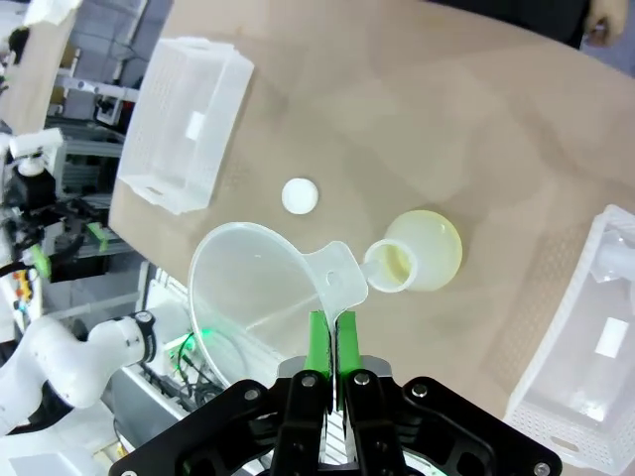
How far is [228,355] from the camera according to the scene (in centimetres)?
18.6

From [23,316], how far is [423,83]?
217.5 cm

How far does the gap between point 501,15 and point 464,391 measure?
1.750 ft

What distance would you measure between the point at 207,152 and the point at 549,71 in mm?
525

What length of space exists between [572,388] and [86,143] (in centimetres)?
194.2

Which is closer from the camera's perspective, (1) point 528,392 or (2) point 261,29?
(1) point 528,392

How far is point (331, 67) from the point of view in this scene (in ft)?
1.631

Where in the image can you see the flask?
(417, 253)

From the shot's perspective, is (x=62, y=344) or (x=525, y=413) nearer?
(x=525, y=413)

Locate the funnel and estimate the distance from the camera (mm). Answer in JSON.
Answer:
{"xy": [259, 298], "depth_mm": 193}

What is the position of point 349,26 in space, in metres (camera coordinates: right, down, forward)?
(0.048, -0.328, 0.479)

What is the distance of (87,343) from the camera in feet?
1.992

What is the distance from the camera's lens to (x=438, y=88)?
1.414ft

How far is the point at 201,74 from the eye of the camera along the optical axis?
61.4 centimetres

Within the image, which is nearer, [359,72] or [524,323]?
[524,323]

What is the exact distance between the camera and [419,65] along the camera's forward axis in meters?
0.439

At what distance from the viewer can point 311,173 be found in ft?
1.718

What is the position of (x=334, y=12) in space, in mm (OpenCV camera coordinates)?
(26, -362, 487)

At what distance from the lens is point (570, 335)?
0.370 m
